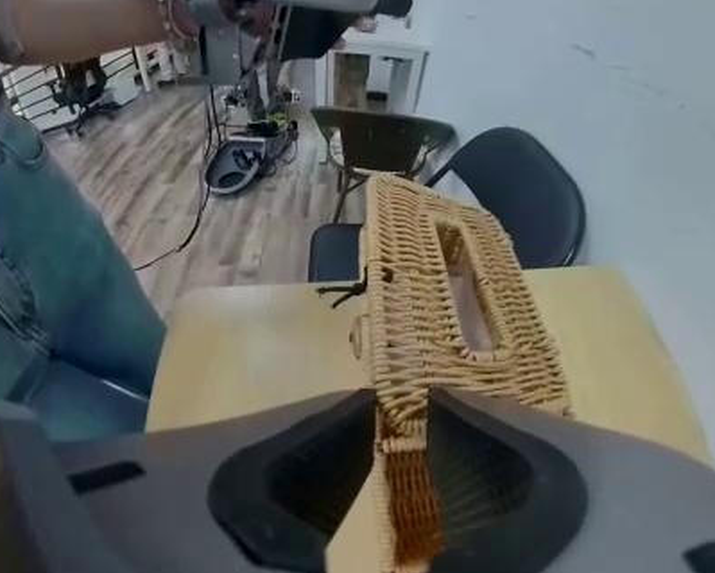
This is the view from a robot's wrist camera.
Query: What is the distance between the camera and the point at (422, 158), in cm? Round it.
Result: 93 cm
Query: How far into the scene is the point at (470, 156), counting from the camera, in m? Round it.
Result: 0.57 m
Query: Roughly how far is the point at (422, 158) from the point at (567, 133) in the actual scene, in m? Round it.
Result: 0.62 m
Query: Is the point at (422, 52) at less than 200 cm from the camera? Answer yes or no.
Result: yes
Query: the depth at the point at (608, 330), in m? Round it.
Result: 0.25 m
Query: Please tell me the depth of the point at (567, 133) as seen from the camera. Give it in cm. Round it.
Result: 36 cm
